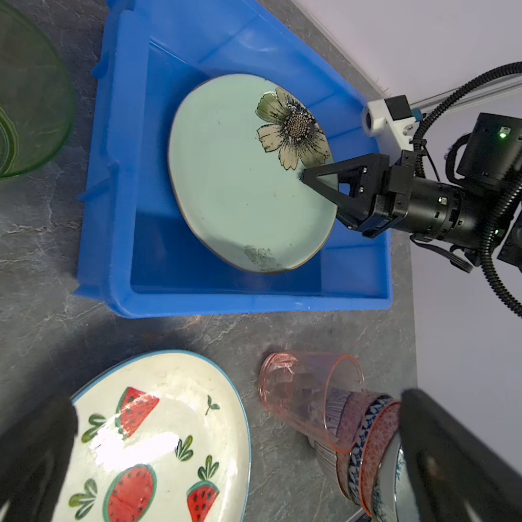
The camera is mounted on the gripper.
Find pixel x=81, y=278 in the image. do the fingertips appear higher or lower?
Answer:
lower
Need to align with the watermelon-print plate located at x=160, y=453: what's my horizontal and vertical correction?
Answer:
5.3 centimetres left; 18.2 centimetres down
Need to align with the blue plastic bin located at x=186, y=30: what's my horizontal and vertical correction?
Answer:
3.6 centimetres left; 10.1 centimetres up
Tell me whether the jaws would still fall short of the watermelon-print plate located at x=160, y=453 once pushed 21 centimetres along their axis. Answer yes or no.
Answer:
no
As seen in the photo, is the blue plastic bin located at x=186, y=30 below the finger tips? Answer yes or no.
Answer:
no
